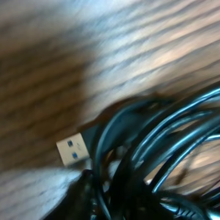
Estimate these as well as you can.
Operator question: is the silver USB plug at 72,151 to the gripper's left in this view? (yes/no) Yes.
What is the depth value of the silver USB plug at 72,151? 0.10 meters.
